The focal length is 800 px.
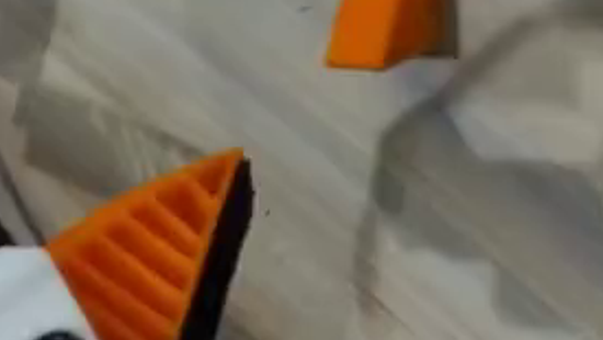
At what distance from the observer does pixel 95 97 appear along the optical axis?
0.40 m

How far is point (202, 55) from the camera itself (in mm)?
371

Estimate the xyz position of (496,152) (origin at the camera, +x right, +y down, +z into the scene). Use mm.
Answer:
(83, -7, 333)

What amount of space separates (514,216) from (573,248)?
2.8 cm

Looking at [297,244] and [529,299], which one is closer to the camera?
[529,299]

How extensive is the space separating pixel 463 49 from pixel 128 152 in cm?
16.9

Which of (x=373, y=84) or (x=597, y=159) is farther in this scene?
(x=373, y=84)

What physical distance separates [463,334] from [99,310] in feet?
0.73

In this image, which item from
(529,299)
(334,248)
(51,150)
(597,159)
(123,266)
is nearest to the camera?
(123,266)

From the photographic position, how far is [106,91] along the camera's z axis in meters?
0.39

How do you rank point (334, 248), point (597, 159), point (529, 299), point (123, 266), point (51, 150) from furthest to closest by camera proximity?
point (51, 150), point (334, 248), point (529, 299), point (597, 159), point (123, 266)

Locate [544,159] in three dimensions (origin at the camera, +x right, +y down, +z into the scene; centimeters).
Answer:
(10.2, -0.4, 32.6)

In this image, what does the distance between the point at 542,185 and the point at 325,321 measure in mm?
122

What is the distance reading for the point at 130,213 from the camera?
18.5cm

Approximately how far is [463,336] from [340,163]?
9.6 cm

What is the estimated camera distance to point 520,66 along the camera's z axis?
32.1 centimetres

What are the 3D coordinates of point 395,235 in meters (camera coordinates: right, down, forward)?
(0.043, 0.029, 0.358)

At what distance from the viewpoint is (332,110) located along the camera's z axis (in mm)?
355

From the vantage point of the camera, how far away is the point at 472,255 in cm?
34.7

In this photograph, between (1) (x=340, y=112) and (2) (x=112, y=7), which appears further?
(2) (x=112, y=7)

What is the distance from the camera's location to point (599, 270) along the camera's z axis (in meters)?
0.33

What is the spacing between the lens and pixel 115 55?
388 mm

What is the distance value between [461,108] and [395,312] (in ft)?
0.33
